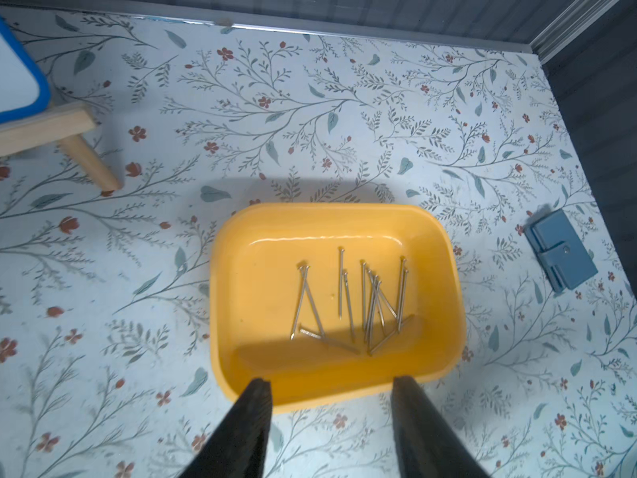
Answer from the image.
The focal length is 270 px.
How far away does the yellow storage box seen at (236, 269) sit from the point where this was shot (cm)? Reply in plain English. Looking through the camera, the yellow storage box seen at (236, 269) is about 28.5 cm away.
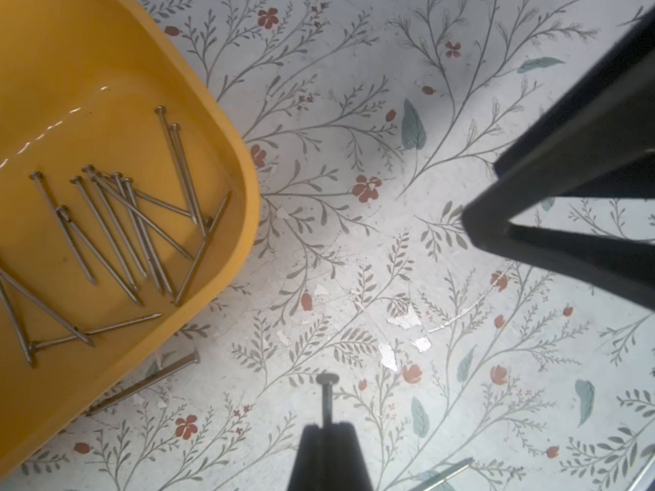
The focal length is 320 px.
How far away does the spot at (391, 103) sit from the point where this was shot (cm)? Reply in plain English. Looking through the camera, the spot at (391, 103) is about 22.0 cm away.
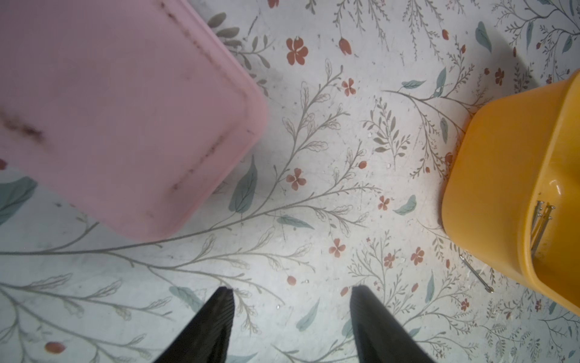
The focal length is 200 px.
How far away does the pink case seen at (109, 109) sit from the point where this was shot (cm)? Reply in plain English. Looking through the camera, the pink case seen at (109, 109) is about 7.9 cm away.
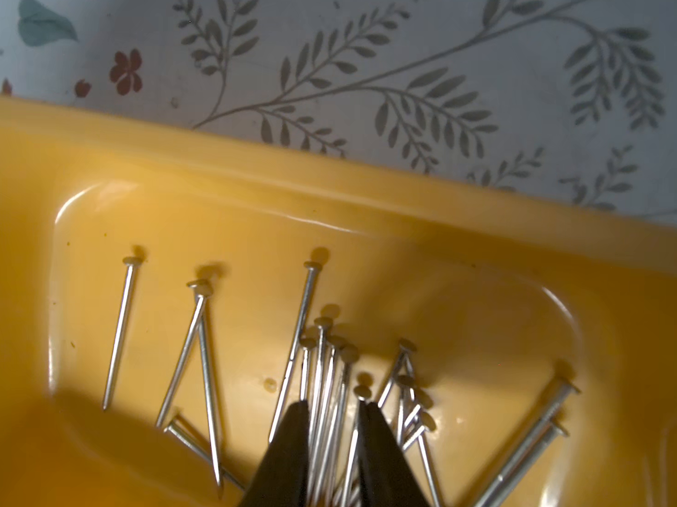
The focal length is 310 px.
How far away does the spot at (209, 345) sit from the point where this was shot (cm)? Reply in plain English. Looking through the camera, the spot at (209, 345) is about 13.0 cm away.
